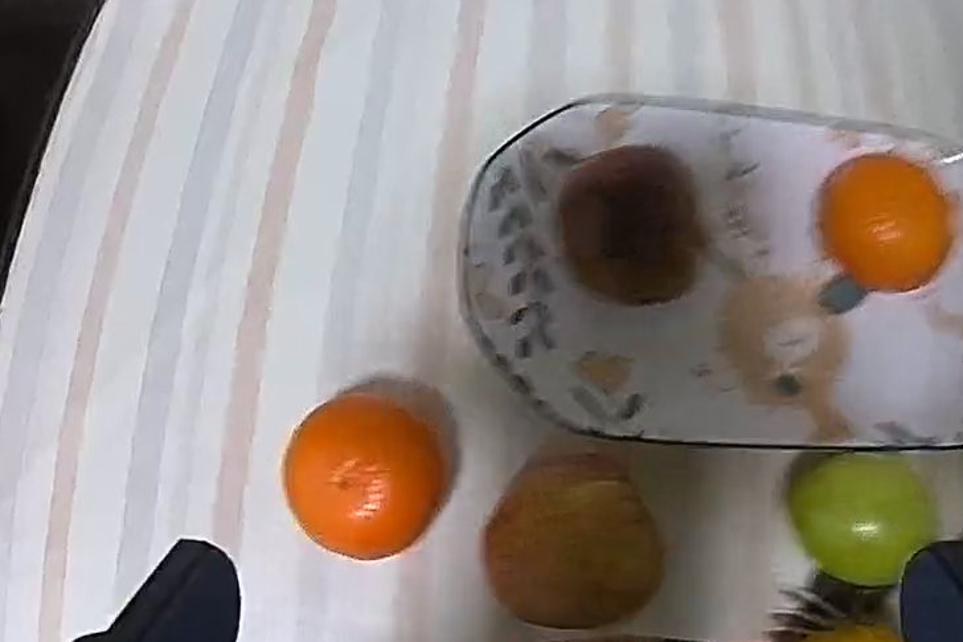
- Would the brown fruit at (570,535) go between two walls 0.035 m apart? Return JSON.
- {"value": false}
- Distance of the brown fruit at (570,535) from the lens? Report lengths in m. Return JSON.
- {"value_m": 0.269}
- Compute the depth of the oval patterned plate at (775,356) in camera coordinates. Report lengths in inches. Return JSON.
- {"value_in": 13.7}
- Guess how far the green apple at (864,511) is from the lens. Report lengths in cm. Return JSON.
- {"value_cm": 29.3}
